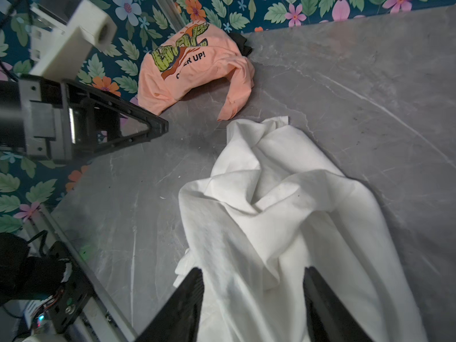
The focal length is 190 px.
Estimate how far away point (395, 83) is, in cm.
32.1
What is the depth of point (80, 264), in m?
0.38
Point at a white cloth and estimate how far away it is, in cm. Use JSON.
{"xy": [277, 215], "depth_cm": 17.9}
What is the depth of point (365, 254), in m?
0.21
